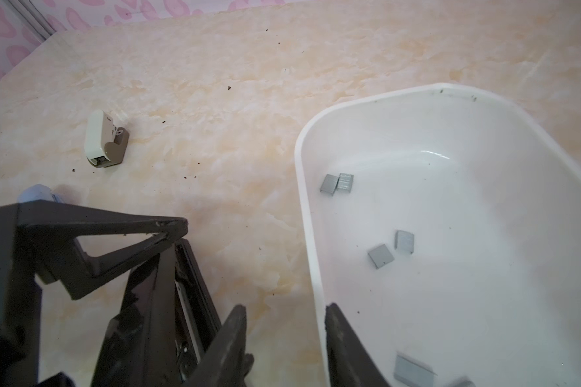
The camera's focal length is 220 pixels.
From the fingertips, the distance to the white tray at (x=488, y=305) comes to sixteen centimetres.
